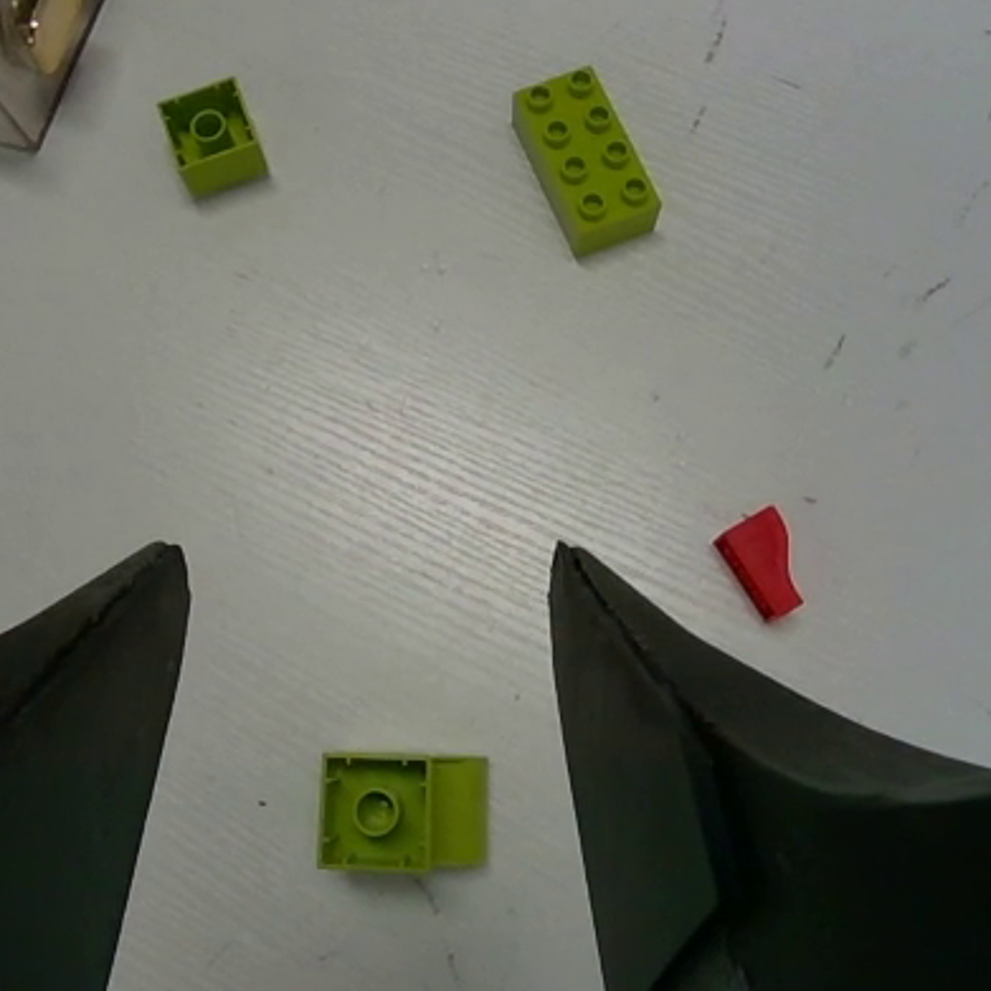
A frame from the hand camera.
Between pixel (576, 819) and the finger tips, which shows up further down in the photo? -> pixel (576, 819)
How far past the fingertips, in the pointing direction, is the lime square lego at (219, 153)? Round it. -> 25 cm
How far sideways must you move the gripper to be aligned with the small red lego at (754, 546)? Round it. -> 12 cm right
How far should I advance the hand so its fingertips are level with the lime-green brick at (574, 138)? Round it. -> 23 cm
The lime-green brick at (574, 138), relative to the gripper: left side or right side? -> right
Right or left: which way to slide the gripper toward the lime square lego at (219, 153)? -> left
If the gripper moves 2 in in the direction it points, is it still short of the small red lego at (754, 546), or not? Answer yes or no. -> yes
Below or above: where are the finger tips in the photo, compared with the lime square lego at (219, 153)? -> below
